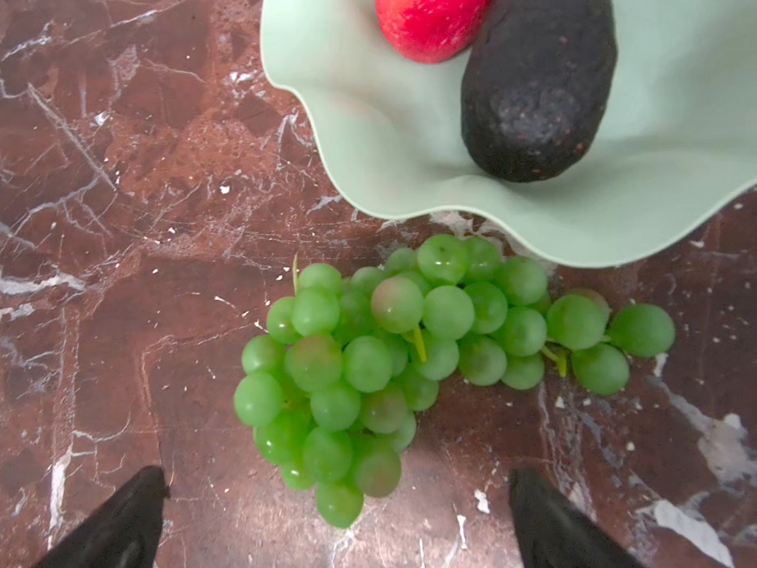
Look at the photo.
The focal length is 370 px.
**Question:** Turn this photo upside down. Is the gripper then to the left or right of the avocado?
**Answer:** right

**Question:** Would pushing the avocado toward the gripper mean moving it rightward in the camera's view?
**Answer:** no

